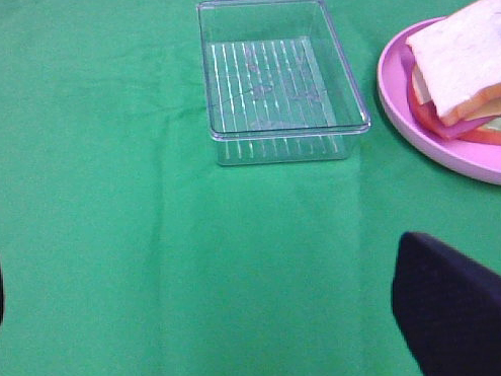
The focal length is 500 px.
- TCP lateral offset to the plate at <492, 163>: 26.2 cm right
